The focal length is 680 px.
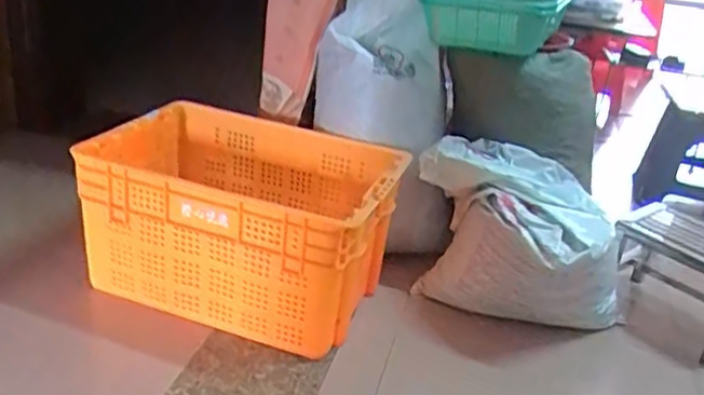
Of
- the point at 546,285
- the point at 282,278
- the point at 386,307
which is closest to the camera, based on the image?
the point at 282,278

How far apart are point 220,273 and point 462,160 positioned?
1.862ft

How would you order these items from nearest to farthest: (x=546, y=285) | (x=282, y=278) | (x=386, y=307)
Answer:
(x=282, y=278)
(x=546, y=285)
(x=386, y=307)

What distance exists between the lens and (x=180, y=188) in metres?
1.218

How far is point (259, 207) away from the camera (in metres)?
1.174

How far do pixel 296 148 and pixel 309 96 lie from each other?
0.123 meters

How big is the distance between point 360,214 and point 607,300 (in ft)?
2.160

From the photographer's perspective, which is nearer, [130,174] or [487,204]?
[130,174]

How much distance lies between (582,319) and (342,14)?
869mm

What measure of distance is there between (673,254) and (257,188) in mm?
994

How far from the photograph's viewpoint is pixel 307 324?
127.1cm

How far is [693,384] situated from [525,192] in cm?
57.2

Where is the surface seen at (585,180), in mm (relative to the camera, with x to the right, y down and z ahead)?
(569, -41, 1644)

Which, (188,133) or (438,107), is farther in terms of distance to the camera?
(188,133)

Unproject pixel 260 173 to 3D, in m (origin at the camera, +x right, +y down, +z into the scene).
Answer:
(-0.217, -0.058, 1.604)

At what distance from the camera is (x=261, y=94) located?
5.479 feet

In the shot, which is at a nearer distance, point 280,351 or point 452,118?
point 280,351

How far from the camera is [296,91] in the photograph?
1.571 m

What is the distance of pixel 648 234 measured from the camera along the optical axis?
161.5cm

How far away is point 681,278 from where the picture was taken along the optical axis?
158.7cm

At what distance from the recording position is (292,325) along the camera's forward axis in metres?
1.284

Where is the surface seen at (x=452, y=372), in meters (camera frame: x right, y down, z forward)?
(0.217, 0.378, 1.454)

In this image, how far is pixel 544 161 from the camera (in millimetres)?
1565
